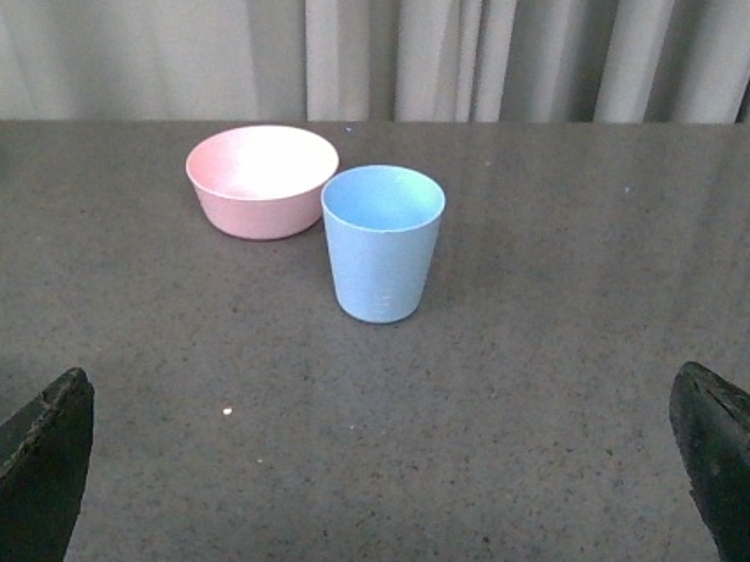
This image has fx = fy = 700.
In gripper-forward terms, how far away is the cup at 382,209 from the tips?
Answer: ~346 millimetres
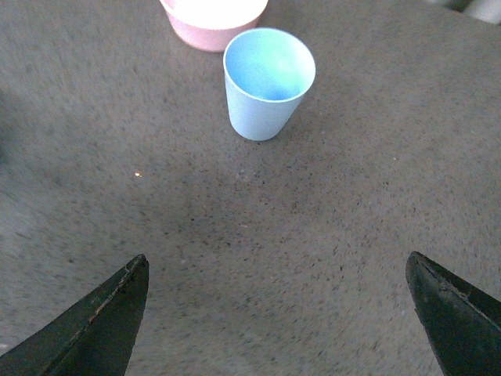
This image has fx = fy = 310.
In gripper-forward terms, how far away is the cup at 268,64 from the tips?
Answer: ~239 millimetres
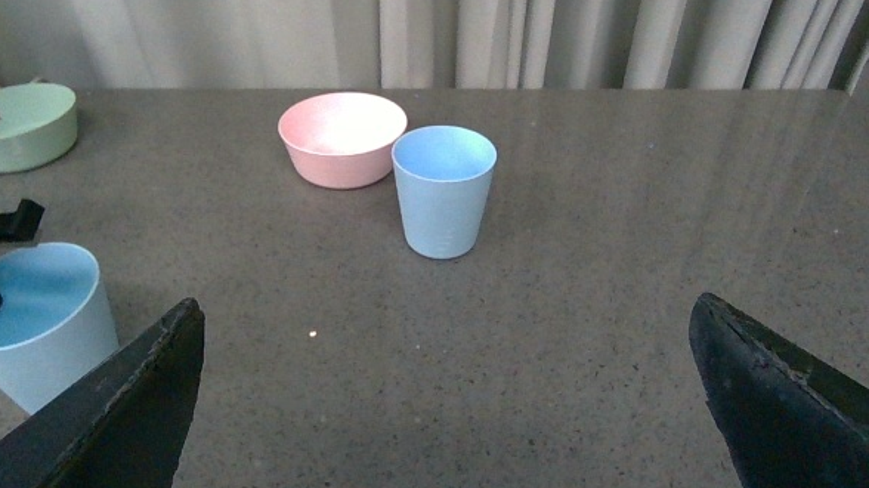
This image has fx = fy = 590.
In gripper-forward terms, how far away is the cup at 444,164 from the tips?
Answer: ~345 millimetres
